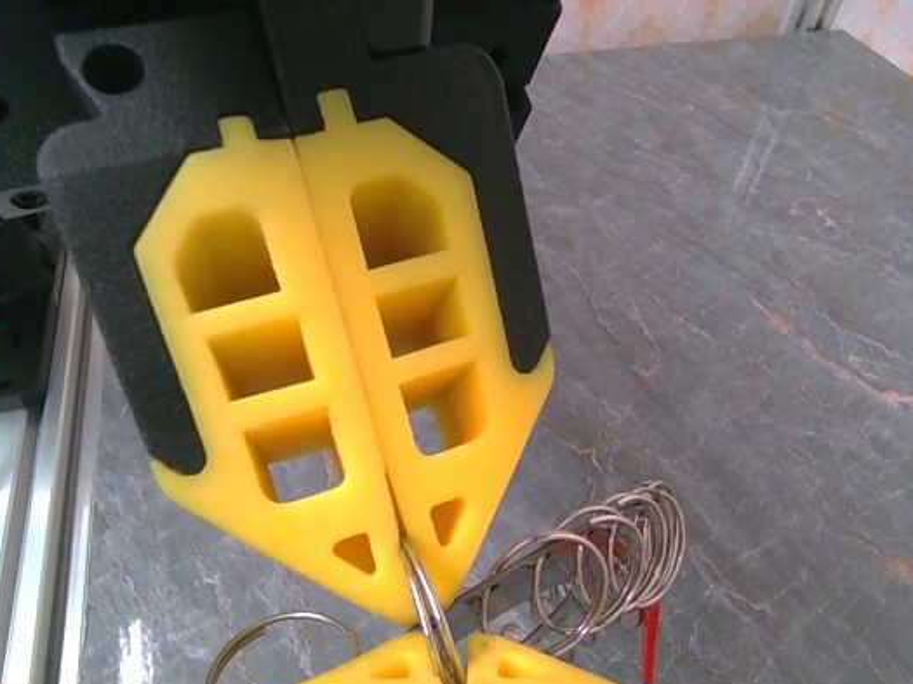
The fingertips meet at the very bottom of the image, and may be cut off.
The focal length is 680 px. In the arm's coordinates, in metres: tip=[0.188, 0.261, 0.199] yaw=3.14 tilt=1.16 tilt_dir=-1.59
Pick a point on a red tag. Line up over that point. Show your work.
Red tag: pixel (649, 641)
Going straight down, the gripper lands: below the picture
Error right in the picture: about 0.083 m
Error up in the picture: about 0.075 m
Picture right, in the arm's axes = (cos(yaw), sin(yaw)) = (cos(3.14), sin(3.14)) = (-1.000, 0.002)
Picture up, in the arm's axes = (-sin(yaw), cos(yaw)) = (-0.002, -1.000)
Move = error right * picture right + error up * picture up = 0.083 * (-1.000, 0.002) + 0.075 * (-0.002, -1.000) = (-0.083, -0.075) m
New position = tip + move = (0.188, 0.261) + (-0.083, -0.075) = (0.105, 0.186) m
Distance to move = sqrt((-0.083)^2 + (-0.075)^2) = 0.112 m
Lined up before moving (within 0.02 m)? 0.112 >= 0.02, so no
